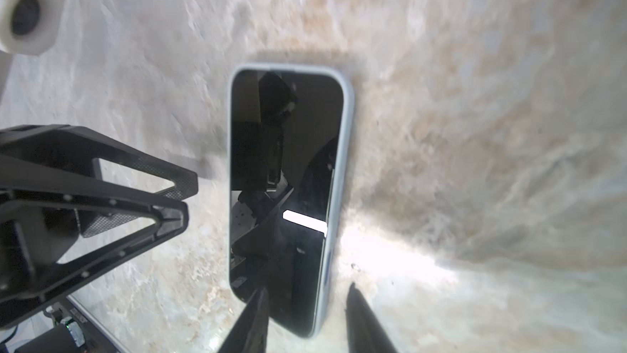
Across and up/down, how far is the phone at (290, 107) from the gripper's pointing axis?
0.7 cm to the left and 5.7 cm up.
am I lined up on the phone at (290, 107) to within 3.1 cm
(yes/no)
No.
